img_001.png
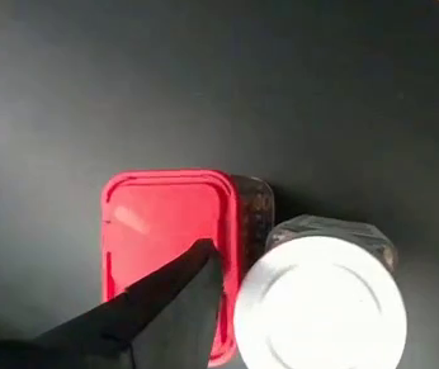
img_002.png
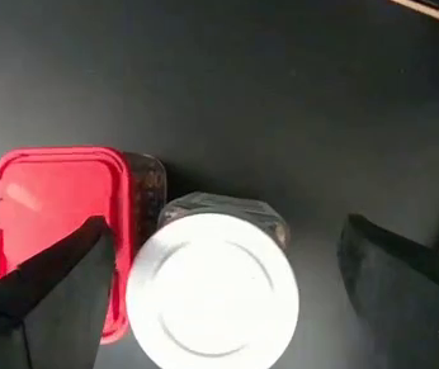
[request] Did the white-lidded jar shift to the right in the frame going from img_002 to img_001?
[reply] yes
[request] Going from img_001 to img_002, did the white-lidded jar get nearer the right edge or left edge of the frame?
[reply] left edge
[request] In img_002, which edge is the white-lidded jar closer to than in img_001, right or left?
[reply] left
